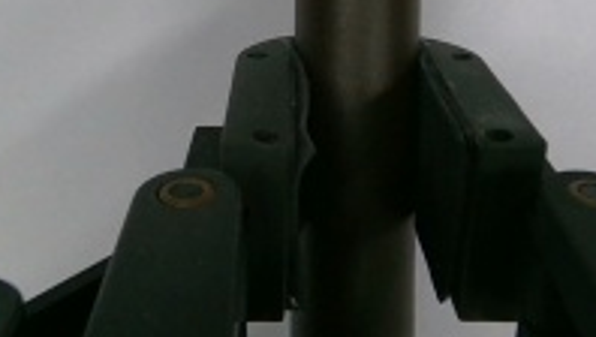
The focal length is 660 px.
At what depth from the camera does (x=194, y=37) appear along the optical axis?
5.03 inches

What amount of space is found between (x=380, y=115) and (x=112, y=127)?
63 millimetres

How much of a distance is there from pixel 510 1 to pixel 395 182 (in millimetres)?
58

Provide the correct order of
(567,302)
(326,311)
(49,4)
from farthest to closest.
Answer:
(49,4)
(326,311)
(567,302)

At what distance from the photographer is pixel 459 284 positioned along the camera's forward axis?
8.2 centimetres

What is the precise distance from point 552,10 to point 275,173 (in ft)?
0.27

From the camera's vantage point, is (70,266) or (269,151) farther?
(70,266)

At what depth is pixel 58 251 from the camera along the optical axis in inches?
5.30

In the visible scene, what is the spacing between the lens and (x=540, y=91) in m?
0.13

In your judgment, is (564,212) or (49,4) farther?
(49,4)

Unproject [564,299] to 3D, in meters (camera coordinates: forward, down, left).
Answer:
(0.066, 0.013, -0.027)

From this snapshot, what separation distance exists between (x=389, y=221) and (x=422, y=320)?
5.5cm

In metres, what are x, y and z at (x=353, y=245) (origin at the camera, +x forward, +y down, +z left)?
(0.090, 0.010, -0.008)

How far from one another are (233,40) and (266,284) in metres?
0.06

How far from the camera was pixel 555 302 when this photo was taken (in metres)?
0.07

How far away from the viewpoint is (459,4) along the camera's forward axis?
12.7cm

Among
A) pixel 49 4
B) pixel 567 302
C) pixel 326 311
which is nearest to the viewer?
pixel 567 302

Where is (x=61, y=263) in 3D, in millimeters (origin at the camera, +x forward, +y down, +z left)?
(135, 19, 48)

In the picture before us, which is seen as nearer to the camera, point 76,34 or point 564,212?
point 564,212

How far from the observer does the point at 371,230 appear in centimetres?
9.0

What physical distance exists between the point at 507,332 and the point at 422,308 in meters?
0.02

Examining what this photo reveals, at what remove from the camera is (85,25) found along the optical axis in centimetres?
12.7

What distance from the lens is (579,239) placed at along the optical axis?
0.07m
